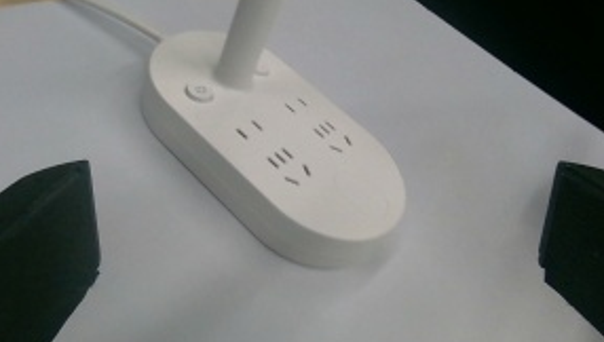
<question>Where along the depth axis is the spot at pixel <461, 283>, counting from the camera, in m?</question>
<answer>0.286 m</answer>
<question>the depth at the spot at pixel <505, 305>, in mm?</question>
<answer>289 mm</answer>
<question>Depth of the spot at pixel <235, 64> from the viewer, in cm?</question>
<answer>25.9 cm</answer>
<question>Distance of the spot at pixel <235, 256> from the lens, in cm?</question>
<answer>23.6 cm</answer>
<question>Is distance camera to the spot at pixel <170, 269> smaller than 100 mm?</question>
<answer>no</answer>
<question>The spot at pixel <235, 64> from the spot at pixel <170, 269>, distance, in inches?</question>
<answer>4.7 in</answer>
